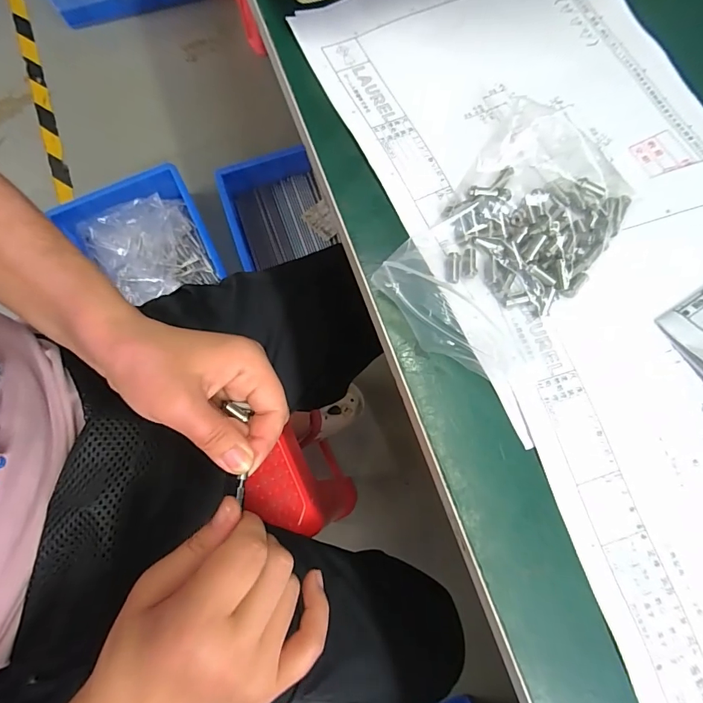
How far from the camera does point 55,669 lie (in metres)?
0.262

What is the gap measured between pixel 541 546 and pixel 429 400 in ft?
0.280

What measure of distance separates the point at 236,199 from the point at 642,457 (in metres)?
0.976

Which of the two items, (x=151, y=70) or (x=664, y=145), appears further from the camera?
(x=151, y=70)

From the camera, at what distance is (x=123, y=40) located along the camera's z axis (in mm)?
1081

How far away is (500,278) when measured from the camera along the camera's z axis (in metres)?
0.224

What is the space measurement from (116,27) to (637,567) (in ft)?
4.808

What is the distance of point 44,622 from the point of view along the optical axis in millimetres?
253

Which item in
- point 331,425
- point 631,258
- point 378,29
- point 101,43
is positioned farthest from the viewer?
point 101,43

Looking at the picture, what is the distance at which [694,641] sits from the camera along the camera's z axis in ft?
0.620

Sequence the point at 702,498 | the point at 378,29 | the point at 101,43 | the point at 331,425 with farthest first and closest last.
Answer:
the point at 101,43 > the point at 331,425 > the point at 378,29 > the point at 702,498

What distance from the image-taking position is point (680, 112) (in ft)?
0.857

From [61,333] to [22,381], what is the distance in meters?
0.073

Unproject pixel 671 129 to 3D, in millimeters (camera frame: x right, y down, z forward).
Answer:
(196, -135, 257)

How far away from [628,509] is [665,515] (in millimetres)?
18

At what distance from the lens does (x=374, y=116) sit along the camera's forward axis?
0.832 feet

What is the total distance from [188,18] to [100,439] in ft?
4.088

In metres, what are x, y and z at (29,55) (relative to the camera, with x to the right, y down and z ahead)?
(-0.806, -0.742, 1.052)

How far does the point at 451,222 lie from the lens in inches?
9.20

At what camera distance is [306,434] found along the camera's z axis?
68.5 centimetres

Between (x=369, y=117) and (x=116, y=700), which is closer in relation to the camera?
(x=116, y=700)

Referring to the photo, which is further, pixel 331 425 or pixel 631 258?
pixel 331 425

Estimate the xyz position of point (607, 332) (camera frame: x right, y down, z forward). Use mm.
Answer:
(138, -10, 226)
